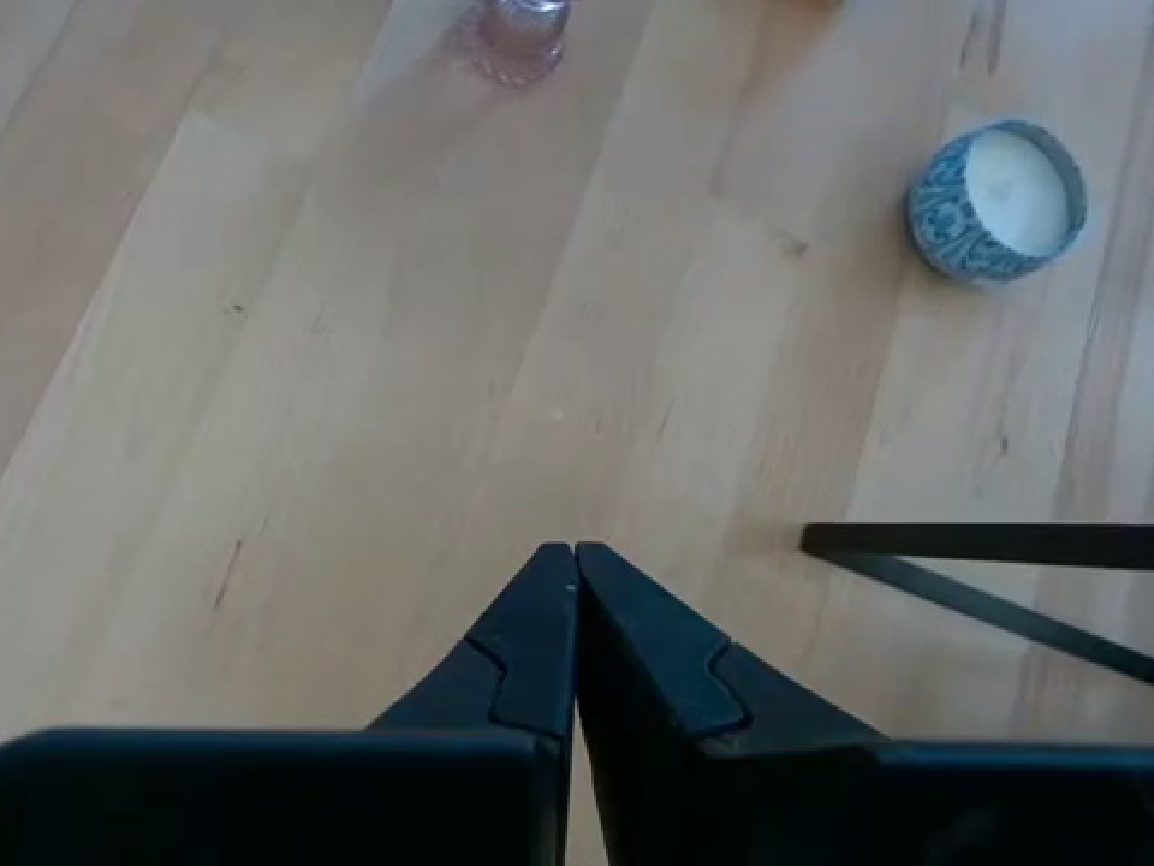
Question: Width across the blue-patterned holder seen at (960, 248), please.
Options: 3.6 cm | 0.9 cm | 1.8 cm | 7.0 cm
Answer: 7.0 cm

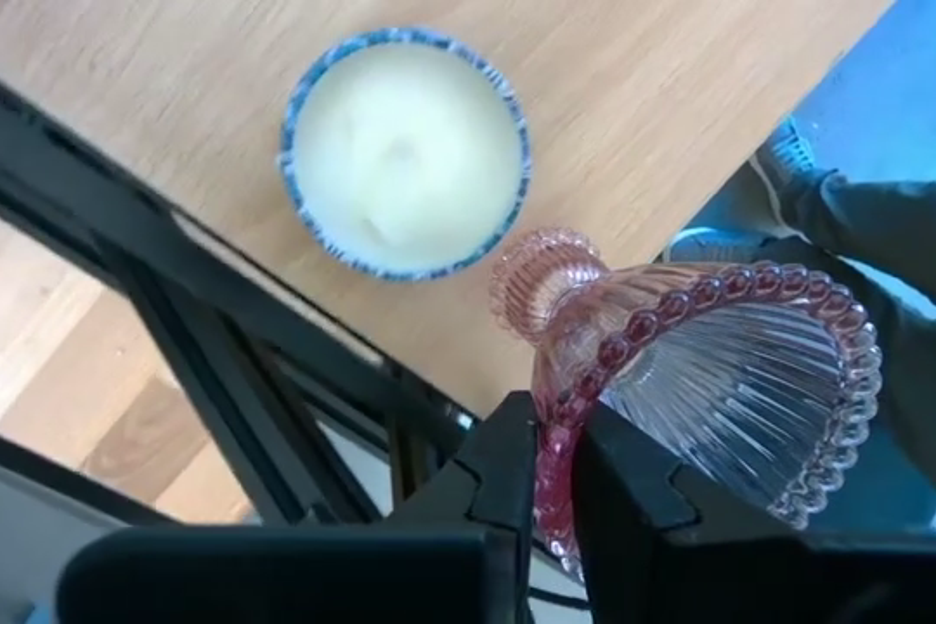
Question: Width across the white blue-rimmed holder seen at (413, 35), please.
Options: 2.0 cm | 3.4 cm | 9.9 cm | 5.8 cm
Answer: 5.8 cm

